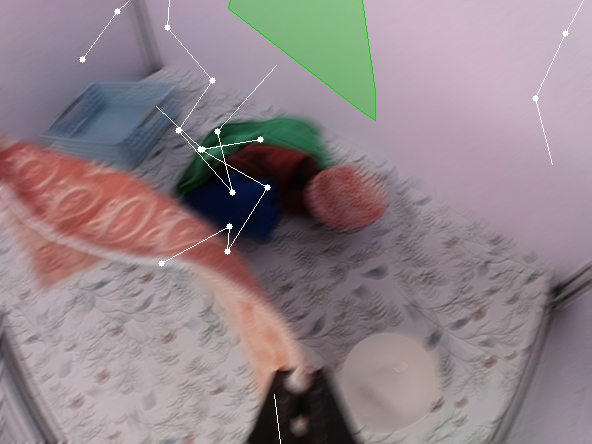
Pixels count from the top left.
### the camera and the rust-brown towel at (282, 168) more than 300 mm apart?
Yes

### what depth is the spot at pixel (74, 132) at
640 mm from the camera.

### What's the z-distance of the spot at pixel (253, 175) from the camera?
464 mm from the camera.

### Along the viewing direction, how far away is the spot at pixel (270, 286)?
Its depth is about 436 mm.

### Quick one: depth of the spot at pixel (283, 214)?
Depth: 507 mm.

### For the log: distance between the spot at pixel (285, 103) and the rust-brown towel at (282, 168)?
~225 mm

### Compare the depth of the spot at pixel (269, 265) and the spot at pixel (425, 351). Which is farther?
The spot at pixel (269, 265) is farther.

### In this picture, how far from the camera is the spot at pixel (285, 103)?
It's roughly 629 mm from the lens.

